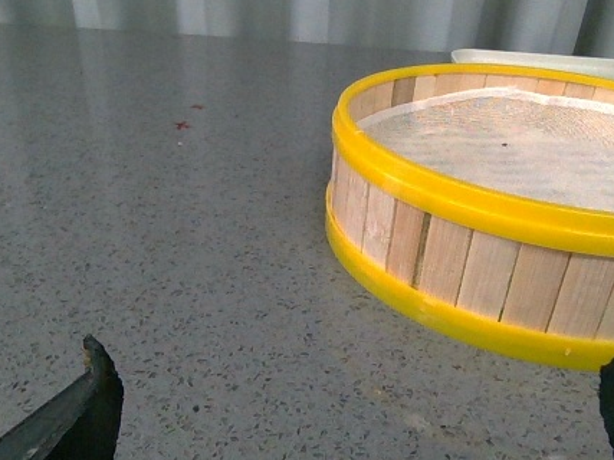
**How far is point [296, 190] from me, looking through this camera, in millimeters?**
Looks like 354 millimeters.

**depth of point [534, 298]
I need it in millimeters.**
I'd say 212 millimeters.

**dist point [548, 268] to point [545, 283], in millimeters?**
approx 7 millimeters

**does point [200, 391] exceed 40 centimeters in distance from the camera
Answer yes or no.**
no

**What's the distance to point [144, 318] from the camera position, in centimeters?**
Roughly 23.5 centimeters.

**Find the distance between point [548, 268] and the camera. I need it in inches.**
Around 8.1 inches.

